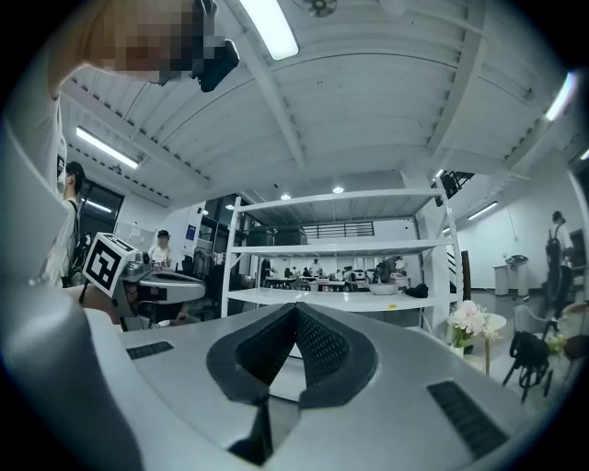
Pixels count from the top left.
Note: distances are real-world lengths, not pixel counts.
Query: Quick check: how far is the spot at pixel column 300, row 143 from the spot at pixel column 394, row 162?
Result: 1.32 meters
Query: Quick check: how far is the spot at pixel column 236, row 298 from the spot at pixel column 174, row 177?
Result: 2.86 meters
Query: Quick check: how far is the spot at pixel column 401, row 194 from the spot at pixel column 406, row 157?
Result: 1.16 meters
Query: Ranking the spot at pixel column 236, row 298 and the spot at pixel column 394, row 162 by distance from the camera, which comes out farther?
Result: The spot at pixel column 394, row 162
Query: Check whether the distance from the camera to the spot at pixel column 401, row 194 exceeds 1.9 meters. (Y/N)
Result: N
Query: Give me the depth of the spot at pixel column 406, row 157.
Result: 1.48 meters
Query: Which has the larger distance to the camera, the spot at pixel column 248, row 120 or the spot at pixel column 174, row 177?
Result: The spot at pixel column 174, row 177
